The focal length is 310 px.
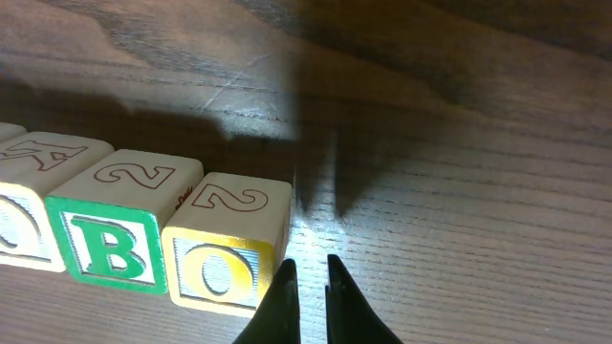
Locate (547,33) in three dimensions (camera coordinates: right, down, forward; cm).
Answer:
(6.0, -3.4, 7.6)

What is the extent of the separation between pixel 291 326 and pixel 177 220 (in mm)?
39

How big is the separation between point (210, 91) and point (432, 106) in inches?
2.51

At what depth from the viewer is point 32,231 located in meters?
0.083

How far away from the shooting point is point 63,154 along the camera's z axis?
91 mm

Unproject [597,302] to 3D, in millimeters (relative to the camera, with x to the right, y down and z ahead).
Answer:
(106, 47, 111)

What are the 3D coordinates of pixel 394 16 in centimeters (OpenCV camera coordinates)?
(2.3, -3.9, 7.8)

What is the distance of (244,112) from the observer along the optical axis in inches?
3.67

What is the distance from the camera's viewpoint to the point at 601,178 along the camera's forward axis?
9.0 cm

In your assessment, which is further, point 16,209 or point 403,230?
point 403,230

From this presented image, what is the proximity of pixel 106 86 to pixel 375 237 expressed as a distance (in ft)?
0.327

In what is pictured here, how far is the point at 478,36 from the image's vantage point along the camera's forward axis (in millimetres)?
78

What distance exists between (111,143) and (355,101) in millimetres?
81

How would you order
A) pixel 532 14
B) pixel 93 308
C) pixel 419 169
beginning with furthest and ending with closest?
pixel 93 308 → pixel 419 169 → pixel 532 14

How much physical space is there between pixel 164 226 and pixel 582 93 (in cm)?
11.4

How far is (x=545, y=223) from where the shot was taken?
0.099 m

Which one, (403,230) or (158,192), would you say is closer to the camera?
(158,192)

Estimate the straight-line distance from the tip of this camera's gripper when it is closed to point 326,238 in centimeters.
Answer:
2.1

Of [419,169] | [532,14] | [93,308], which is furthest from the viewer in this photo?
[93,308]

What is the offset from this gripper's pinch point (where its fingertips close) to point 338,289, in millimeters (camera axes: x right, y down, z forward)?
(9, -7, -23)

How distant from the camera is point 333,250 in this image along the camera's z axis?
0.372 ft

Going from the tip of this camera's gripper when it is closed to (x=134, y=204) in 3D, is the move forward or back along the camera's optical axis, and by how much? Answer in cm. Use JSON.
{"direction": "back", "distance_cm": 1.7}

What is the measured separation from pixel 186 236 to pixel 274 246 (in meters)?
0.022

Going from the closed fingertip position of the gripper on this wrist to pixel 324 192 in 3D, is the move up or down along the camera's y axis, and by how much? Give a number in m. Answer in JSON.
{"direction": "up", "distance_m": 0.028}

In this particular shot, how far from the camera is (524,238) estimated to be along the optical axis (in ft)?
0.336

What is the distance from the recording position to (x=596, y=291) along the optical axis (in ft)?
0.357
